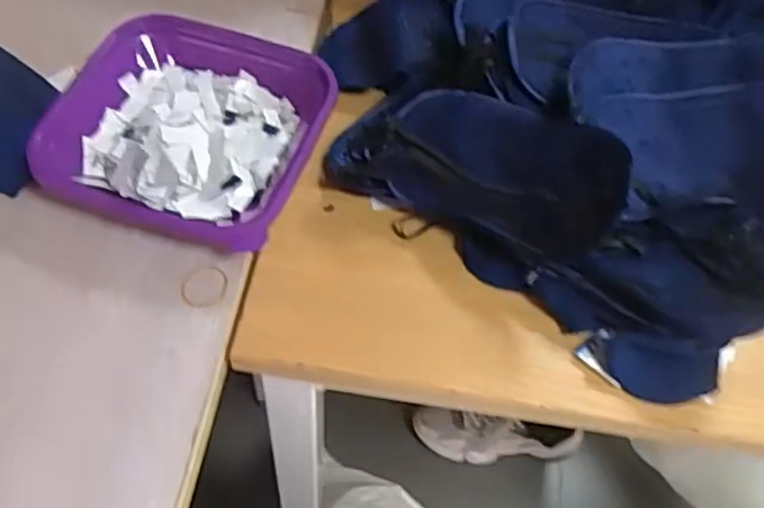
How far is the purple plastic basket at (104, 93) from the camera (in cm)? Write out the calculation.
Opposite edges: (60, 94), (305, 165)
Actual size ≈ 18.7 cm
Size in the image = √((305 - 60)² + (165 - 94)²) = 255 px
Focal length ≈ 720 px
Depth = focal length · actual size / size in the image = 720 · 18.7 / 255 = 52.8 cm
